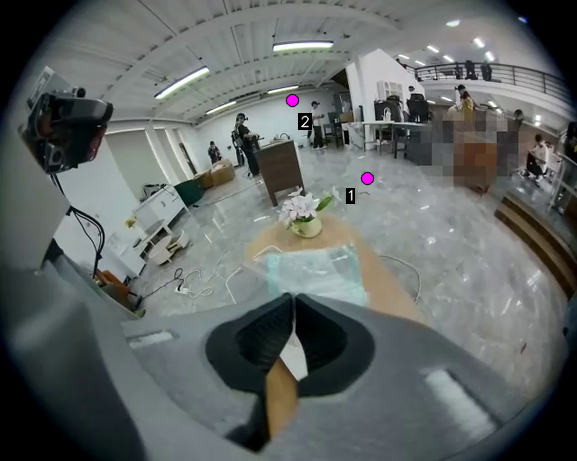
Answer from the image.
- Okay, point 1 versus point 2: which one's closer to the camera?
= point 1
